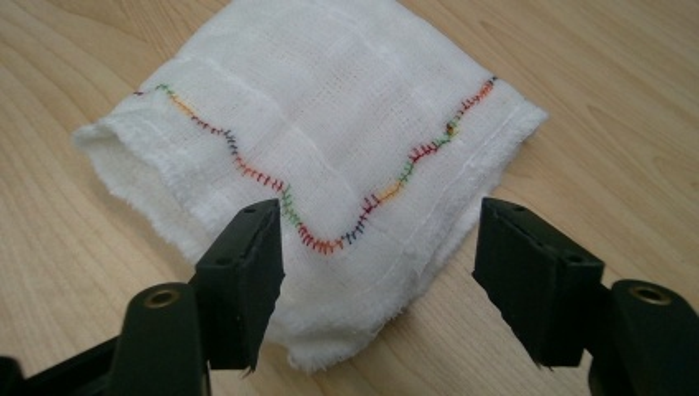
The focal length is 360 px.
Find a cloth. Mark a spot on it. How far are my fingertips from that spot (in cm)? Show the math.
Where the fingertips would meet: pixel (377, 218), depth ≈ 11.2 cm
Cloth: pixel (319, 106), depth ≈ 15.6 cm
Forward = object depth - fingertip depth = 15.6 - 11.2 = 4.4 cm
Right of the fingertips ≈ -2.2 cm
Down from the fingertips ≈ -4.6 cm
Distance = √(forward² + right² + down²) = √(4.4² + (-2.2)² + (-4.6)²) = 6.7 cm
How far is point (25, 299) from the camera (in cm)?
12.5
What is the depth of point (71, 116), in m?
0.158
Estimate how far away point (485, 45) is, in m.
0.200
